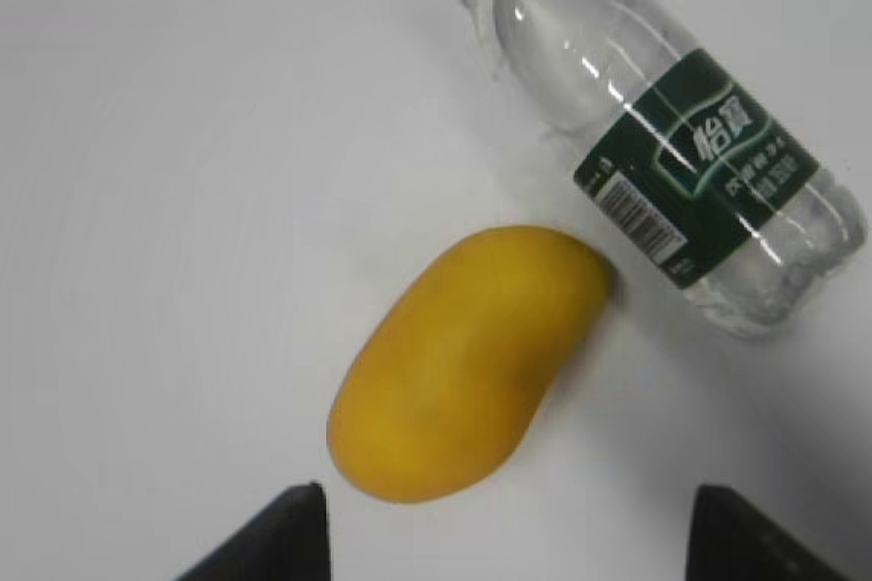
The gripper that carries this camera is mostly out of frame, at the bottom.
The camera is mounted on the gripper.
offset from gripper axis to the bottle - Right by 60 mm and up by 40 mm.
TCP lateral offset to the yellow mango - Left by 18 mm.
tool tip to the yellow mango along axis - 123 mm.
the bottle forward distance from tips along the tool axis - 127 mm.
